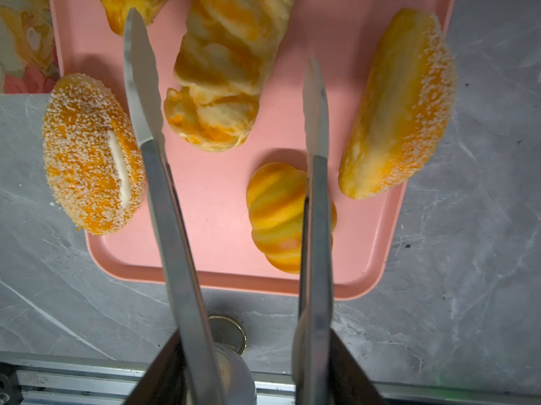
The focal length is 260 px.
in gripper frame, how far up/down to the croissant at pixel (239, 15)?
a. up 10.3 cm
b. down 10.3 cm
a
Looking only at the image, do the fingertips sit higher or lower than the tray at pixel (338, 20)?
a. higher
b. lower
b
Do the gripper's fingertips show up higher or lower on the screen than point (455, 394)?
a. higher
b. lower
a
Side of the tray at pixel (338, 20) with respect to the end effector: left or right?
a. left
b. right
b
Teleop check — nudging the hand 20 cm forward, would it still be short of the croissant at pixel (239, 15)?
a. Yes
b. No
b
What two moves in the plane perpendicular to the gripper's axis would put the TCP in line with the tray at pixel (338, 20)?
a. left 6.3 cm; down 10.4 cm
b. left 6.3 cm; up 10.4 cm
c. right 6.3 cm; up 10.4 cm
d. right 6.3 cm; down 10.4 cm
c
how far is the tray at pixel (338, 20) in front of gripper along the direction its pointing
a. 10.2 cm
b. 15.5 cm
b
